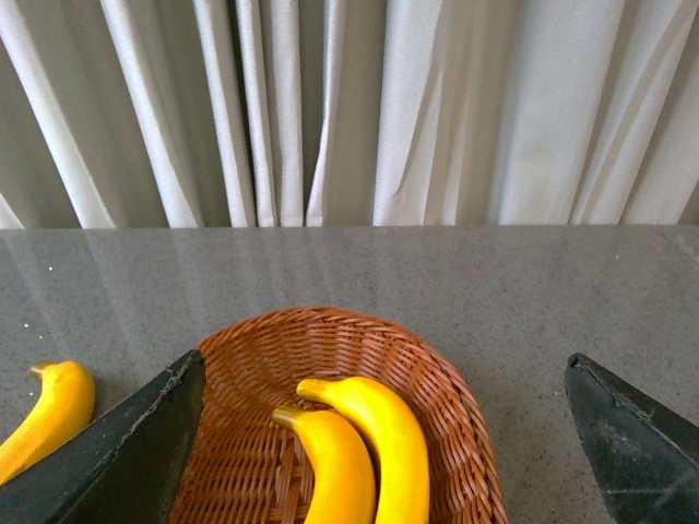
Depth reading at point (312, 108), in mm? Return JSON. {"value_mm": 558}
Check the photo: how much farther is point (462, 246) than point (45, 396), in mm? Return JSON. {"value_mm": 255}
Give me the depth of point (592, 93). I need it in mm. Return JSON. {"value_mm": 510}
